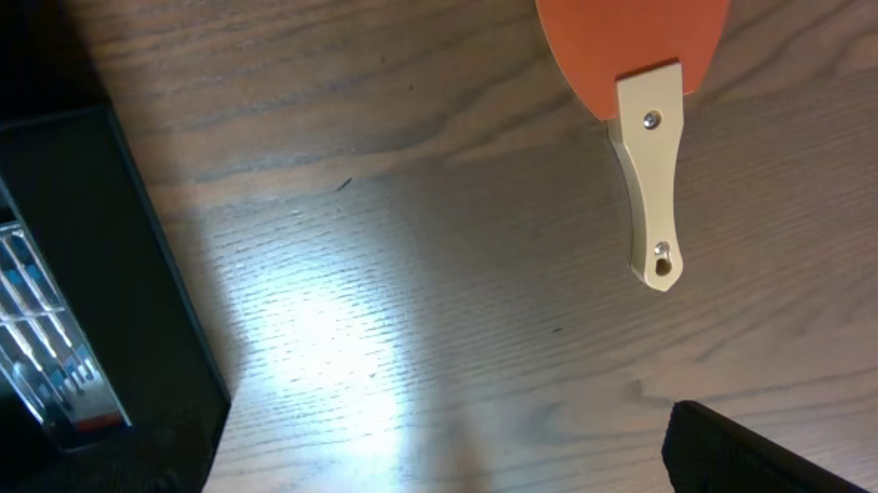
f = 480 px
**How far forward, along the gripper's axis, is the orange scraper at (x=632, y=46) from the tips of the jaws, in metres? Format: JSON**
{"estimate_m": 0.181}

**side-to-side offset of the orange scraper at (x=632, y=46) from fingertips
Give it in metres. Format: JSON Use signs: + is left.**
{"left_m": -0.095}

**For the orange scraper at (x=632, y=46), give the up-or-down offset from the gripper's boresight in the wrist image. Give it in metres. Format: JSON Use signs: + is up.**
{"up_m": 0.071}

